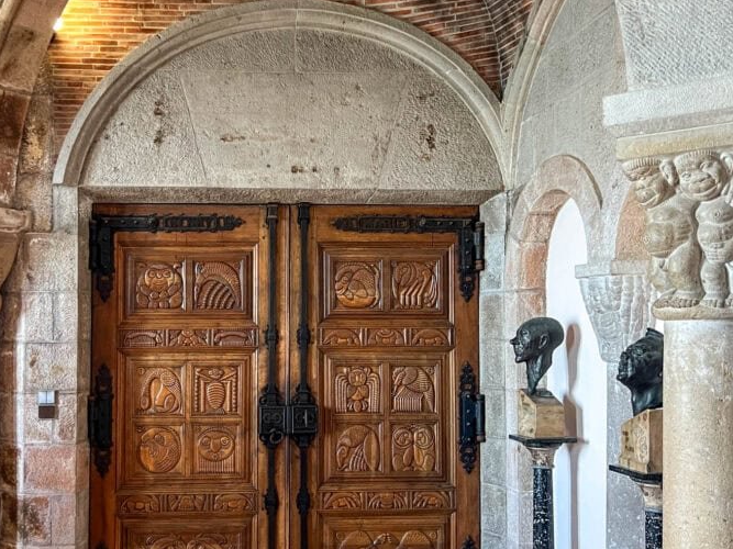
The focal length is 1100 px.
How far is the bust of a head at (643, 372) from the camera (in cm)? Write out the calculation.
Edges: (648, 328), (646, 411)
Physical size: about 25.9 cm
Apparent size = sqrt((648 - 646)^2 + (411 - 328)^2) = 83 px
Distance = focal length * physical size / apparent size = 1100 * 25.9 / 83 = 343.3 cm
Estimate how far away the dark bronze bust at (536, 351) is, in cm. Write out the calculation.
Edges: (561, 324), (527, 393)
Physical size: about 30.8 cm
Apparent size = sqrt((561 - 527)^2 + (393 - 324)^2) = 77 px
Distance = focal length * physical size / apparent size = 1100 * 30.8 / 77 = 440.0 cm
